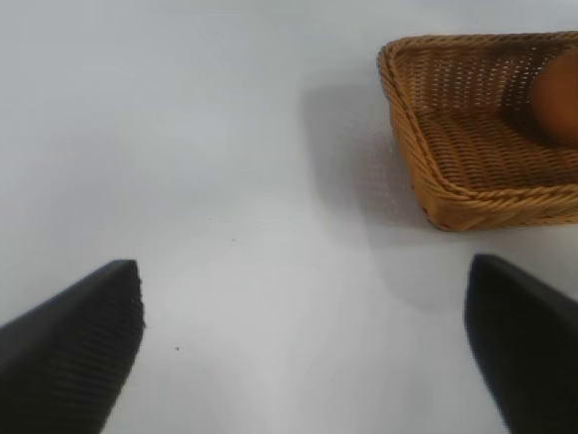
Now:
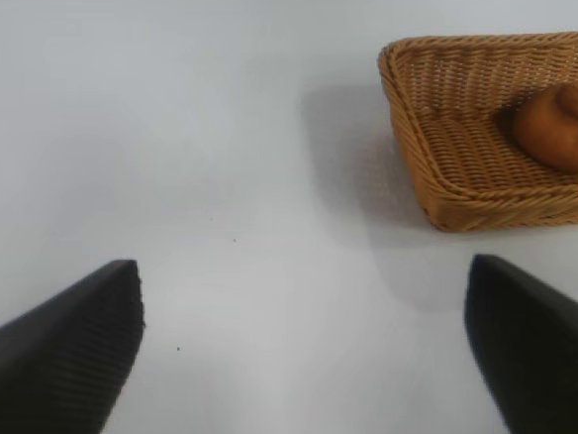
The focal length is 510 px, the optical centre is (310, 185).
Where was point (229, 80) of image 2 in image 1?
[228, 80]
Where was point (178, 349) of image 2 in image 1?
[177, 349]
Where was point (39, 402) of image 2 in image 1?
on the gripper
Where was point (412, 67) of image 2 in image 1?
[411, 67]
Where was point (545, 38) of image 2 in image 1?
[545, 37]
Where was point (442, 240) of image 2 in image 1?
[442, 239]
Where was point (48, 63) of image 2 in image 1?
[46, 63]
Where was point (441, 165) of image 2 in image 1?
[441, 165]
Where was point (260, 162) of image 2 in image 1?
[259, 161]
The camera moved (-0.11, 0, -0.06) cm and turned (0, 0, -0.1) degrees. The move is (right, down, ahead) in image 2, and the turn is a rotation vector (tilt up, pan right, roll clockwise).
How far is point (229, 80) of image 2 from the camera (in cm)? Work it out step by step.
Same point in image 1: (228, 80)
Lens distortion: small
With the camera's turn undone = (228, 80) rotated by (0, 0, 0.1) degrees = (228, 80)
Disparity in x = 228 - 229 = -1 px, too small to triangulate
Depth ≈ 55.3 cm
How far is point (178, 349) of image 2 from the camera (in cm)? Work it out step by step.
Same point in image 1: (177, 349)
Lens distortion: small
With the camera's turn undone = (177, 349) rotated by (0, 0, 0.1) degrees = (177, 349)
Disparity in x = 177 - 178 = -1 px, too small to triangulate
Depth ≈ 37.0 cm
